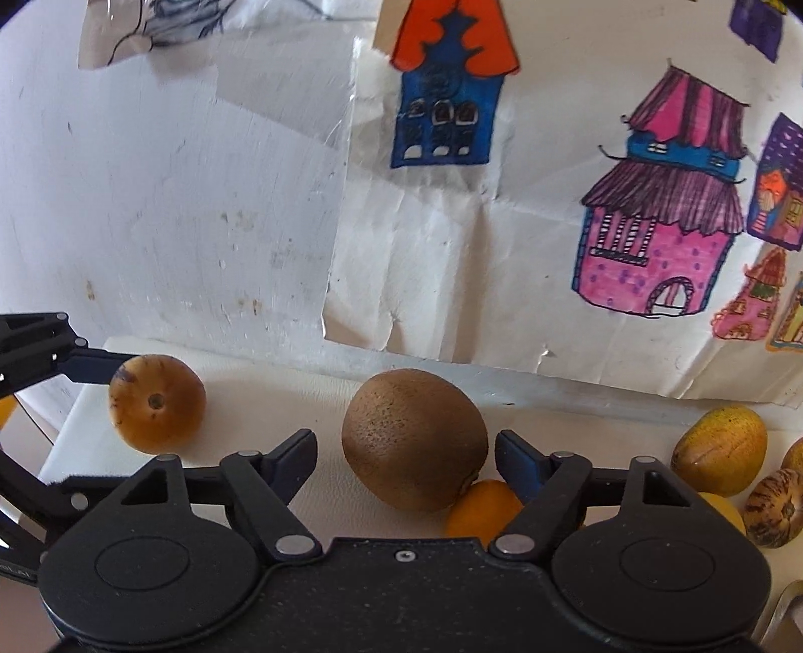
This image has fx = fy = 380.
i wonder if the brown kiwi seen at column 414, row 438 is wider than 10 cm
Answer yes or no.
No.
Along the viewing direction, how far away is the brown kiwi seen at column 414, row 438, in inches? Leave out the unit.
4.6
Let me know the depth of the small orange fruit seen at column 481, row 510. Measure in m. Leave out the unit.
0.128
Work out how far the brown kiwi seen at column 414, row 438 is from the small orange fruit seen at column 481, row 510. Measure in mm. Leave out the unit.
42
